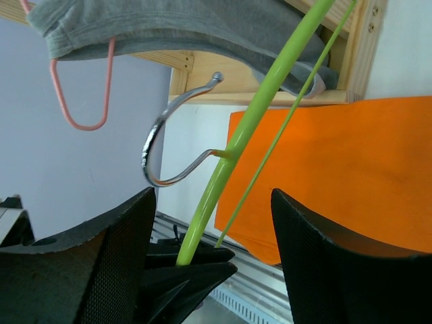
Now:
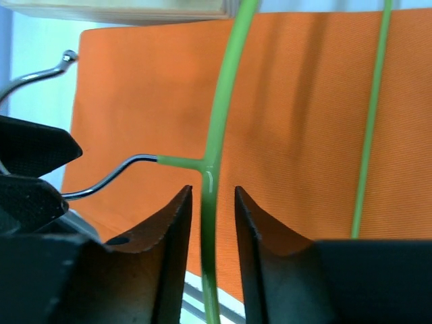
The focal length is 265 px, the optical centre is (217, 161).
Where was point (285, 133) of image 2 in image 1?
[394, 167]
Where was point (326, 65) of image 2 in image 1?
[417, 126]
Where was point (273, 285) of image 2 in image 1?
on the gripper
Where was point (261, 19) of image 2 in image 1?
[368, 102]
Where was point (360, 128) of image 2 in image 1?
out of view
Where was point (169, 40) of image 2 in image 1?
[302, 116]
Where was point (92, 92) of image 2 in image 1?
hidden
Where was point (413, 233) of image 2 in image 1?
out of view
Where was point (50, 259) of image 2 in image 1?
on the gripper
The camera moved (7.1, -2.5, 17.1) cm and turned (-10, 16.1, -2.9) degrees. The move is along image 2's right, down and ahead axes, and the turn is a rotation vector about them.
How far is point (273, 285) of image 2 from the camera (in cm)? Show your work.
In image 1: it moves with the camera, so can't triangulate
Depth by eye ≈ 5.5 cm
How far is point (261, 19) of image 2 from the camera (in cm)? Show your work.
In image 1: (368, 102)
Lens distortion: small
Corrected for the turn = (368, 102) rotated by (10, -16.1, 2.9) degrees = (289, 66)
Shift in y = 66 − 19 = 47 px
Pixels from centre = 66 − 161 = -95 px
Depth = (focal length × move down − pixels from centre × move ahead) ÷ shift = (265 × (-2.5) − (-95) × 17.1) ÷ 47 = (-662.5 − (-1624.5)) ÷ 47 = 962 ÷ 47 = 20.5 cm
